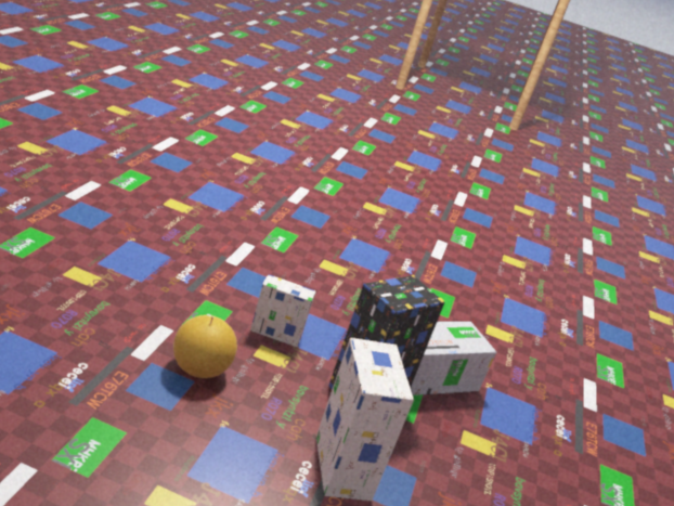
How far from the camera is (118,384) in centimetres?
93.7

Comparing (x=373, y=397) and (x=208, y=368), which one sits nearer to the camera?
(x=373, y=397)

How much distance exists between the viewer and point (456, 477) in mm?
960

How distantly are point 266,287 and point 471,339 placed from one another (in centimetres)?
30.3

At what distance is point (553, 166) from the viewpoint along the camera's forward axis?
2.18 metres

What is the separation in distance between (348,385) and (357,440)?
0.06m

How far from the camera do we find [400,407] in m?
0.82

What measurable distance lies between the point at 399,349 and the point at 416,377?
0.328ft

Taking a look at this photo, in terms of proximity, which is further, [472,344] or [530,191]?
[530,191]

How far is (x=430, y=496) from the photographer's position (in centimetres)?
91.9

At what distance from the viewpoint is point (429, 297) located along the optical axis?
983mm

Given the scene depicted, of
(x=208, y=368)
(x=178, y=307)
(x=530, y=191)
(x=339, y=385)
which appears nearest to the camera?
(x=339, y=385)

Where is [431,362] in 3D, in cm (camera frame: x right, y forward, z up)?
(12.9, 105.7, -14.9)

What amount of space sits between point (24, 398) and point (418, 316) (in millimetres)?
473

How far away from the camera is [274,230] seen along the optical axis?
4.567 ft

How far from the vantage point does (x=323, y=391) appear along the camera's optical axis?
103.3cm

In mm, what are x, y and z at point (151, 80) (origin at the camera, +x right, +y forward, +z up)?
(-458, 1894, 424)
